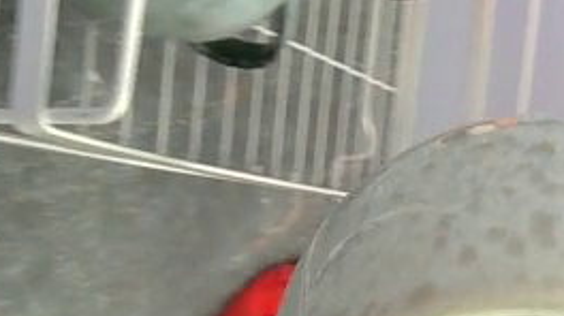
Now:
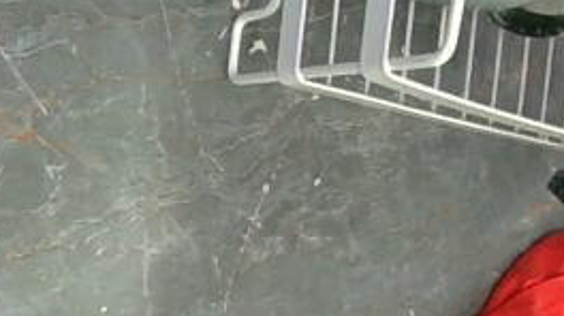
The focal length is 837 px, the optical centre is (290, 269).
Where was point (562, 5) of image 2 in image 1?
[266, 36]
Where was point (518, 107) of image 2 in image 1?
[226, 138]
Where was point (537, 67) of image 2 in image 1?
[245, 92]
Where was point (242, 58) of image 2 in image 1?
out of view
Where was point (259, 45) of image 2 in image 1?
out of view
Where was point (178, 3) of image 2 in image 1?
out of view
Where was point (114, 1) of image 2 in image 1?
out of view
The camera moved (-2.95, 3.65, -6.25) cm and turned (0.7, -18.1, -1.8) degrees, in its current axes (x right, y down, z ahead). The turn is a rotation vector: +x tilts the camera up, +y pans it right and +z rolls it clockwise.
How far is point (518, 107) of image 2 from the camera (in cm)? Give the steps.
Same point in image 1: (226, 138)
Lens distortion: small
With the camera's turn undone = (226, 138) rotated by (-0.7, 18.1, 1.8) degrees = (498, 147)
Parallax in y = 147 - 107 = 40 px
Pixels from centre = 147 - 269 = -122 px
Depth = (focal length * move down - pixels from centre * move ahead) / parallax = (837 * 3.65 - (-122) * (-6.25)) / 40 = (3055.05 - 762.5) / 40 = 2292.55 / 40 = 57.3 cm
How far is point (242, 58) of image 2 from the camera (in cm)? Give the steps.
Same point in image 1: out of view, so can't triangulate
Estimated depth ~ 42.2 cm
